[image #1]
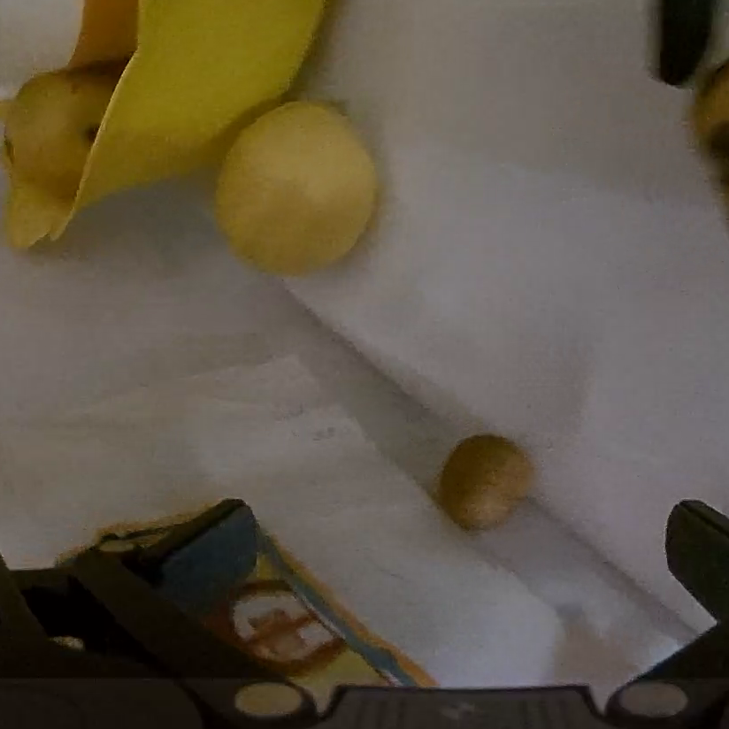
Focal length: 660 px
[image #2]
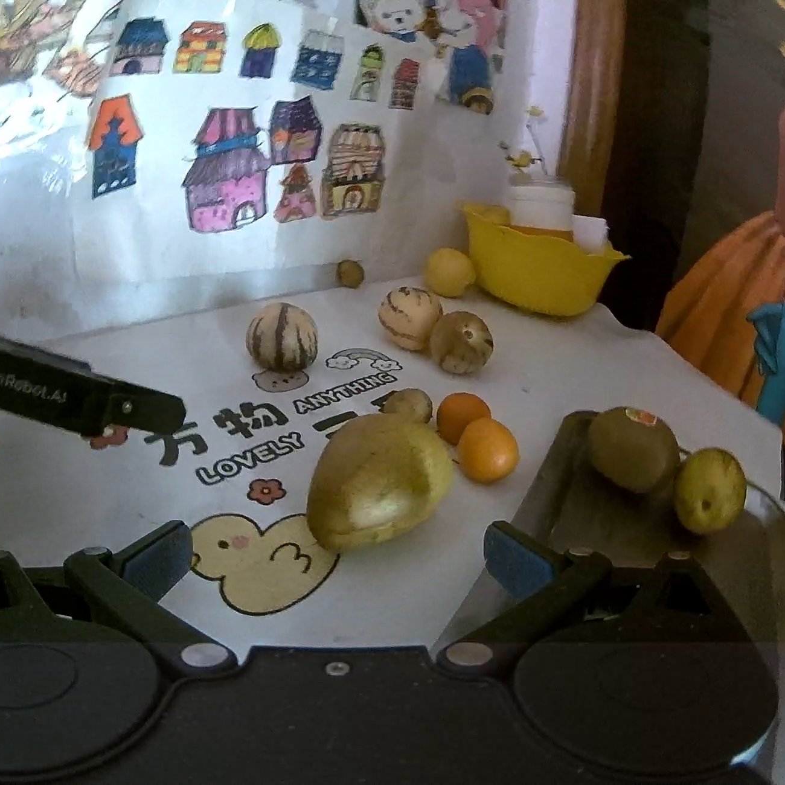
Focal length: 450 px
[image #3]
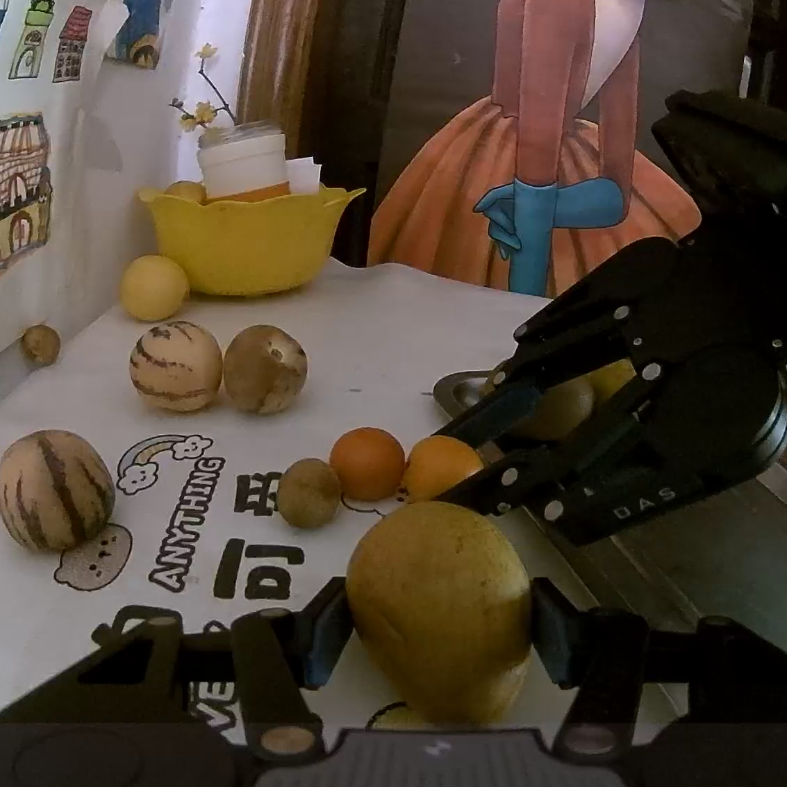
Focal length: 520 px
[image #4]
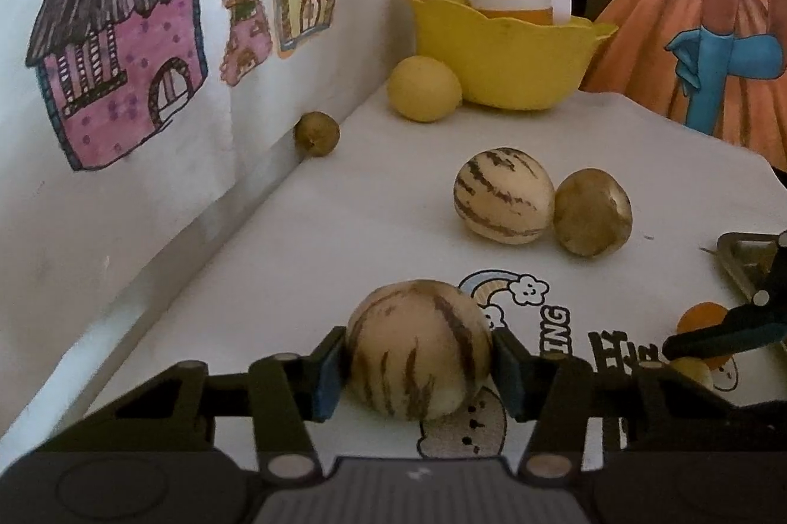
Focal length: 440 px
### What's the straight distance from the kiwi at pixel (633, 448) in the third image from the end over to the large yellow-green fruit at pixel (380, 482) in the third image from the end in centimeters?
Best guess: 16.1 cm.

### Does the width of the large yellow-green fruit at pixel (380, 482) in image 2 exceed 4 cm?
yes

